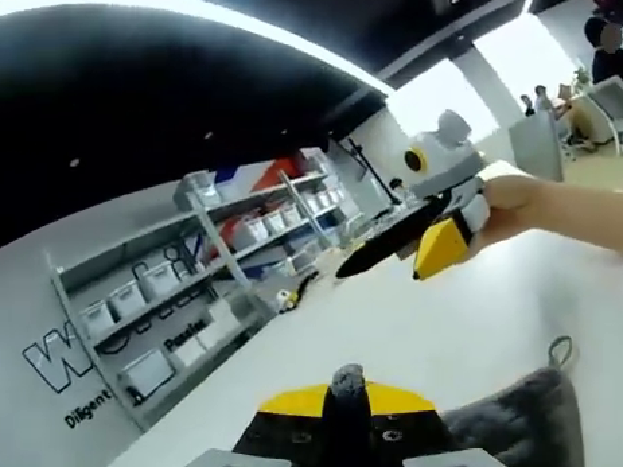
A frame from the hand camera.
From the camera's viewpoint, the closer of the spot at pixel [402, 131] and the spot at pixel [158, 211] is the spot at pixel [158, 211].
Looking at the spot at pixel [164, 354] and the spot at pixel [374, 256], what sits nearer the lens is the spot at pixel [374, 256].
The 3D distance between the spot at pixel [521, 343] and the spot at pixel [402, 131] comes to 6.35 metres.
Between the spot at pixel [117, 325] and the spot at pixel [540, 276], the one lying at greater depth is the spot at pixel [117, 325].
The distance separating the spot at pixel [164, 354] and the spot at pixel [374, 256] is roughly 2.67 metres.
Measured in 3D, the distance from the spot at pixel [158, 211] to the spot at pixel [117, 325] is 1.71 metres.
Relative to the camera, the spot at pixel [521, 343] sits at a depth of 0.20 metres.
